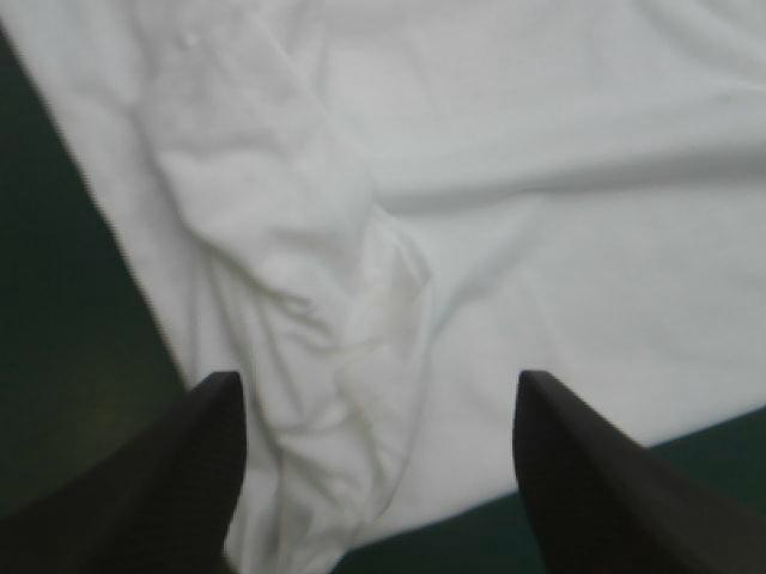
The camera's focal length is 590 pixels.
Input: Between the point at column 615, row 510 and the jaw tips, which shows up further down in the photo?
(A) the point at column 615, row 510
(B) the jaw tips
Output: A
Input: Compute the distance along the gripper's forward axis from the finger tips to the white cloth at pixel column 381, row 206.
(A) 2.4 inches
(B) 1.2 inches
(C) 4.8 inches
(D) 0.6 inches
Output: C
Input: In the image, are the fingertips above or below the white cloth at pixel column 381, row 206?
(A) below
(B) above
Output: A
